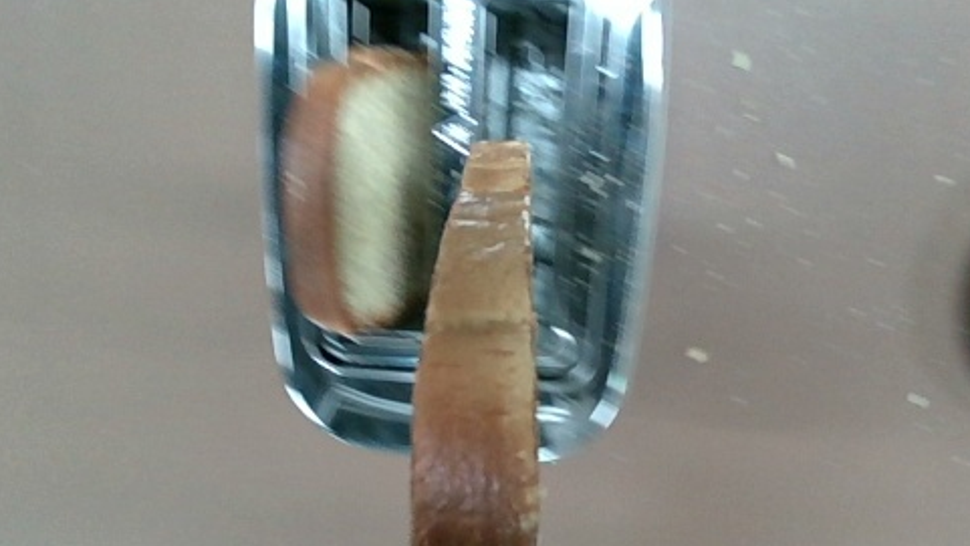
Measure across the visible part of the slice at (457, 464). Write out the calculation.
True size ~ 1.8 cm
Edge pixels: (412, 464), (537, 464)
Size in the image = 537 - 412 = 125 px
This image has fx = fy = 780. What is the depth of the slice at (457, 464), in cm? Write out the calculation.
Distance from the camera = focal length * true size / size in the image = 780 * 1.8 / 125 = 11.2 cm
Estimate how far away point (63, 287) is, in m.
0.519
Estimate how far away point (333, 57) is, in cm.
29.2
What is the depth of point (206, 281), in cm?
51.2
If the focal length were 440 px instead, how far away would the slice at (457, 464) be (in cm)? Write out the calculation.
Distance from the camera = focal length * true size / size in the image = 440 * 1.8 / 125 = 6.3 cm
